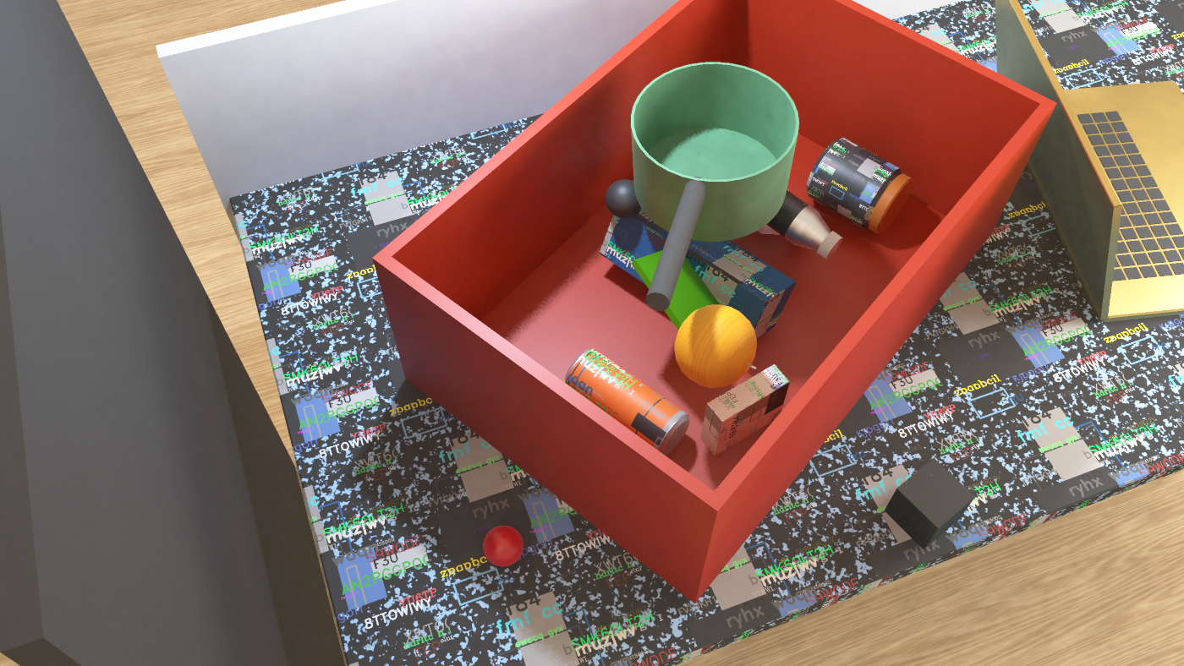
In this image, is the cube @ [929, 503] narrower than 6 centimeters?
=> No
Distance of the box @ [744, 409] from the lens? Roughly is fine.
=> 108 centimeters
